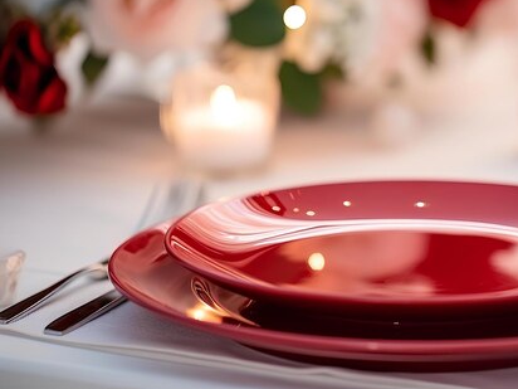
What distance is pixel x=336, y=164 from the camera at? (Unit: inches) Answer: 49.5 in
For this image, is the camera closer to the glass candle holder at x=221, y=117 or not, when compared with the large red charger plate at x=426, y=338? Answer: nope
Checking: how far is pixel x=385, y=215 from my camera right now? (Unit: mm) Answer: 960 mm
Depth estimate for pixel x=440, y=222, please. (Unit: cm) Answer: 95.4 cm
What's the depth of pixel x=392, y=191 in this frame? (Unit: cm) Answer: 98.4 cm
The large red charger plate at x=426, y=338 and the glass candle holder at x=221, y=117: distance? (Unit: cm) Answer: 44.4 cm
